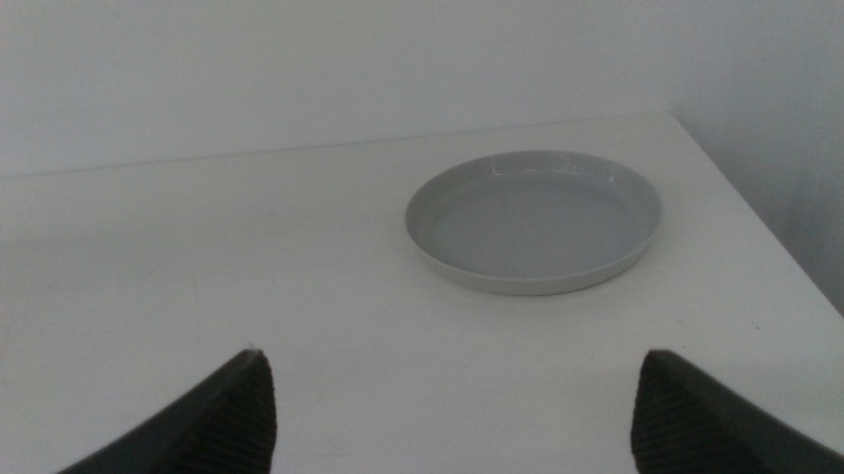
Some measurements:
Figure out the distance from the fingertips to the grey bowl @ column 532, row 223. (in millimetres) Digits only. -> 344
